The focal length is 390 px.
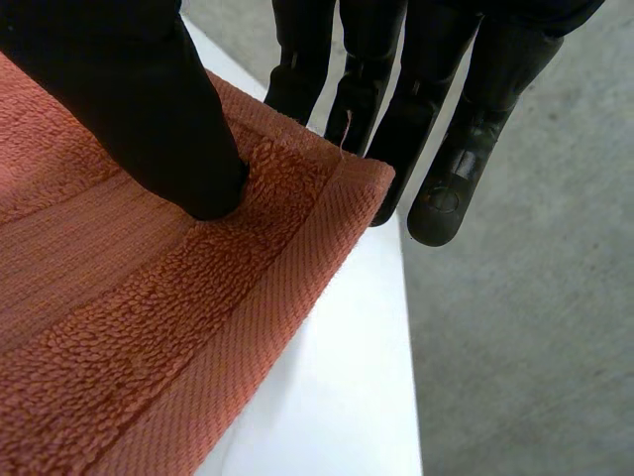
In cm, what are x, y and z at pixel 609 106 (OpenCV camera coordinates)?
(39.7, -17.2, 51.8)

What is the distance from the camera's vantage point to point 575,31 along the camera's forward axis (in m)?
0.488

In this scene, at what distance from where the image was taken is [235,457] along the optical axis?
6.63 inches

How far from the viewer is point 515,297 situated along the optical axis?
2.222 ft

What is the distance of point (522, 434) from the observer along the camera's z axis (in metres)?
0.830

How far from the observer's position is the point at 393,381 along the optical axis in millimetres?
286

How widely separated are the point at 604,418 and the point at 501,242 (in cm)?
46.7

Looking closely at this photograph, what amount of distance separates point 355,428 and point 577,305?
2.003 feet

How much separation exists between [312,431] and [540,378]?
721mm

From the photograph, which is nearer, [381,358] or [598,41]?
[381,358]

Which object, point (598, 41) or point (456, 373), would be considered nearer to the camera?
point (598, 41)

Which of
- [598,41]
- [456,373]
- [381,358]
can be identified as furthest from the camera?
[456,373]

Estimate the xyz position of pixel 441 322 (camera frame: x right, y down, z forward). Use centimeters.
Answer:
(23.9, 16.5, 72.9)

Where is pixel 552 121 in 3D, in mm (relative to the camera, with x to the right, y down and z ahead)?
(333, -158, 539)

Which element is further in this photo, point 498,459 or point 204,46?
point 498,459

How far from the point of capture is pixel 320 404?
0.223m

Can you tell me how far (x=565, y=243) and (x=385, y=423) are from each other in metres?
0.521

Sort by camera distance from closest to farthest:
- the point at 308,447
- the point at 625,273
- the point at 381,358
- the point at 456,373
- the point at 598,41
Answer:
the point at 308,447
the point at 381,358
the point at 598,41
the point at 625,273
the point at 456,373

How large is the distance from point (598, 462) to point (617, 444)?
0.067m

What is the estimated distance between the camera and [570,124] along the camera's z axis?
21.13 inches

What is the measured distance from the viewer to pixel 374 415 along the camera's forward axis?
0.814ft

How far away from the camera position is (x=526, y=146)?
56.0cm

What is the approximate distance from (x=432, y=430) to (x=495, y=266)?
1.461 ft
